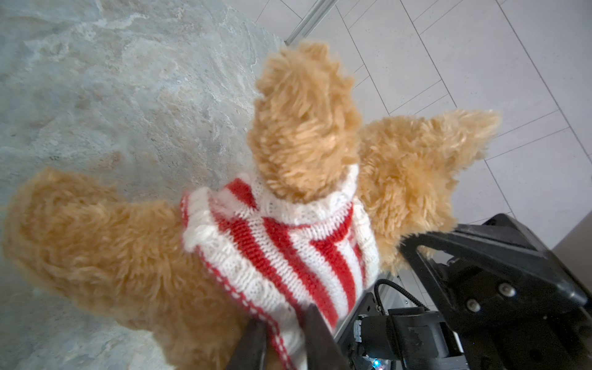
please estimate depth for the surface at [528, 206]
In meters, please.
About 0.456 meters.
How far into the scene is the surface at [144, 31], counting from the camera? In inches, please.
About 12.2 inches.
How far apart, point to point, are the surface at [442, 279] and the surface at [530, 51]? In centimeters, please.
About 57.7 centimeters.
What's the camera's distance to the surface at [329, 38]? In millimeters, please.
About 659 millimeters.
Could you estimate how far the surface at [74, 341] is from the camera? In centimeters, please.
About 16.0 centimeters.
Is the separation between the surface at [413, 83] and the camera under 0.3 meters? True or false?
False.
